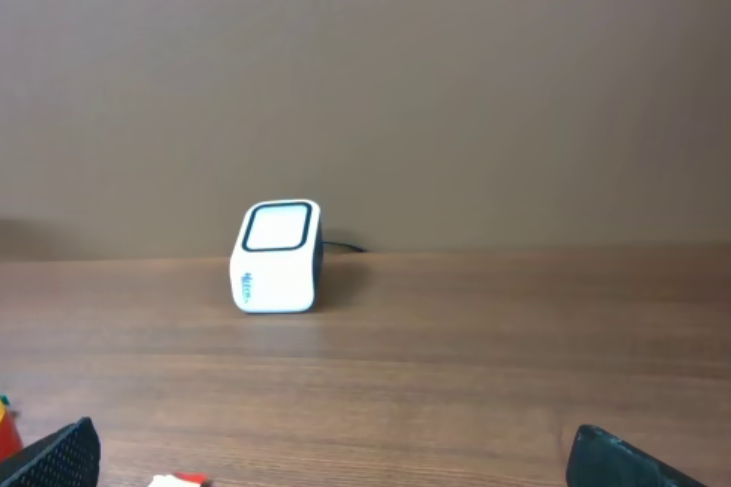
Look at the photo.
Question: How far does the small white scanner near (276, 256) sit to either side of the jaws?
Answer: Left: 0.063m

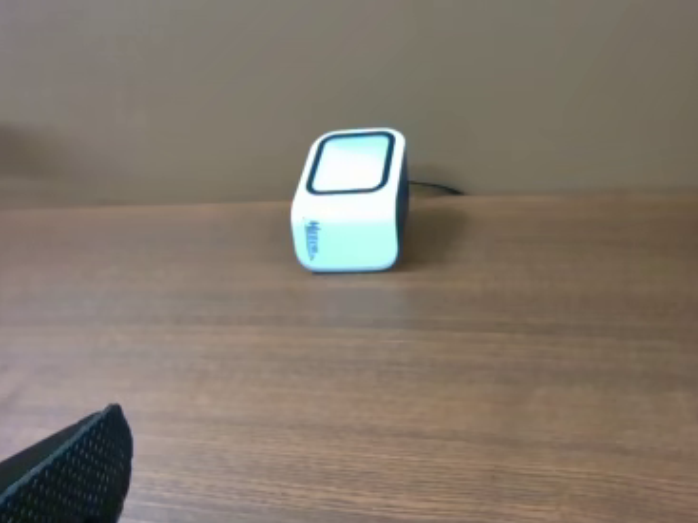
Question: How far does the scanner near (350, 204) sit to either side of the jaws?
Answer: Left: 0.066m

